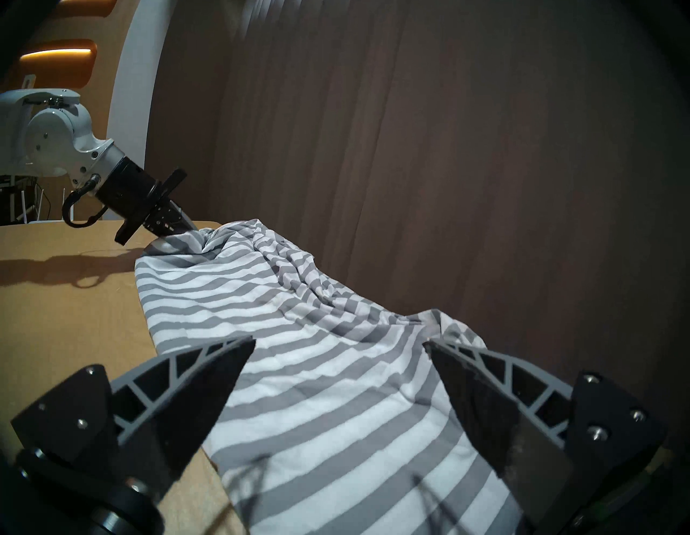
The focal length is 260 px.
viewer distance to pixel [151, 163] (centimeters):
188.5
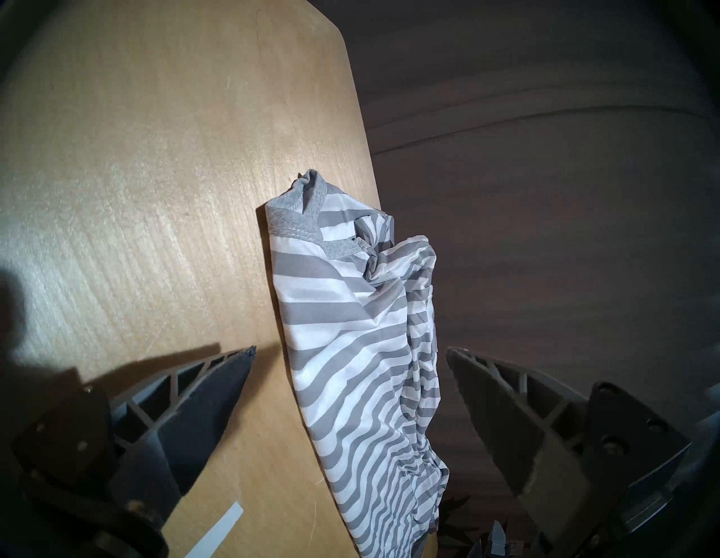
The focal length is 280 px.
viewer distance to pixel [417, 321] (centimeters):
33.5
